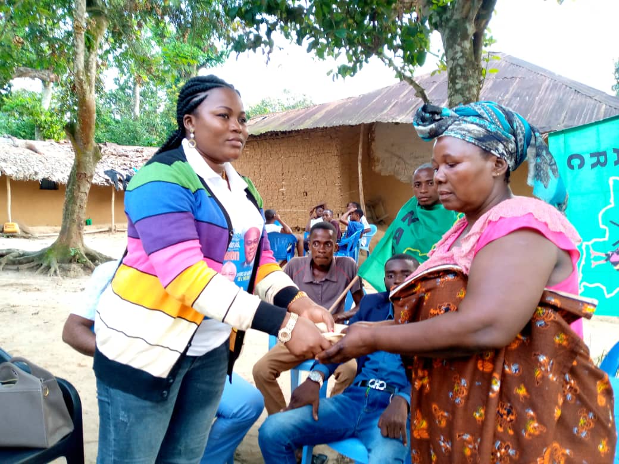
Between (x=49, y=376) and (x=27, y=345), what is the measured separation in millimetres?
3487

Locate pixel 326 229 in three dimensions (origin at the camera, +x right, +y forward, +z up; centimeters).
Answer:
(15, 401, 2)

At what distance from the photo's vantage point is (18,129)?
2131cm

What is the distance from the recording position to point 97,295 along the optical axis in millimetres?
2281

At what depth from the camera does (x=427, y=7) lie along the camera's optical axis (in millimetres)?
3270

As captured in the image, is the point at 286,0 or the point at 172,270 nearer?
the point at 172,270

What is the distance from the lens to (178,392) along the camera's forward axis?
1.60 m

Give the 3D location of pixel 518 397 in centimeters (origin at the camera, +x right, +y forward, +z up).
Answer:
(53, 117, -42)

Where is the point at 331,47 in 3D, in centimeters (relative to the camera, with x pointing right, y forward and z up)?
(18, 393, 156)

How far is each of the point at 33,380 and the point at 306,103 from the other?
40.3 m

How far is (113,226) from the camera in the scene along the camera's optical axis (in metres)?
18.2

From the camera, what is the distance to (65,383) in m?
2.07

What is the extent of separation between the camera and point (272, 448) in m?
2.33

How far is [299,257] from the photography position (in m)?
4.16

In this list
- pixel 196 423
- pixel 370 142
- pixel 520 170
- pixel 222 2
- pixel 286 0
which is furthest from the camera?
pixel 370 142

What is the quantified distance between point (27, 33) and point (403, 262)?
811cm

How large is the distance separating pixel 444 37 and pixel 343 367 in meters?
2.32

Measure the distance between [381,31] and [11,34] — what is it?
638cm

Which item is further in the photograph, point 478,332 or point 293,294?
point 293,294

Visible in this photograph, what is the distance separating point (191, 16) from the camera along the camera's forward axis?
7719 millimetres

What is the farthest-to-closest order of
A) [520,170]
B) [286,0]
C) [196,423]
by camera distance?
[520,170] → [286,0] → [196,423]

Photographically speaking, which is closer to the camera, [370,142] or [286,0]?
[286,0]

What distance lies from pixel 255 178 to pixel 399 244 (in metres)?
8.61
